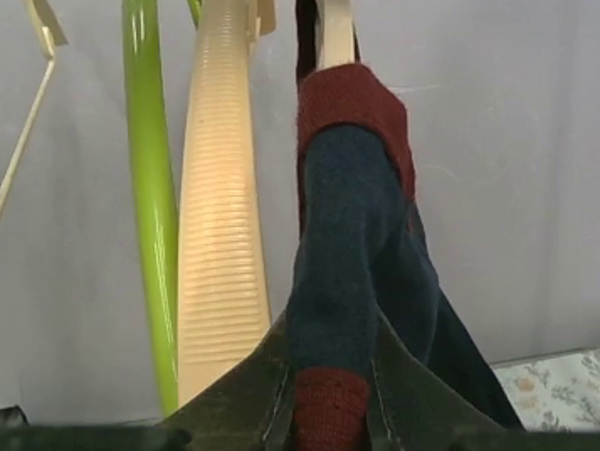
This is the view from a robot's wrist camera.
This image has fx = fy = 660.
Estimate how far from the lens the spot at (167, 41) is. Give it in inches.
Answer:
21.7 in
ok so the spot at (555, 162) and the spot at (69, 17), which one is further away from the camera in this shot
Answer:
The spot at (555, 162)
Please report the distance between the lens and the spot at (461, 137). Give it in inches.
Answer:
24.4 in
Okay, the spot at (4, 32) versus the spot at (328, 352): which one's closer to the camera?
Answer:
The spot at (328, 352)
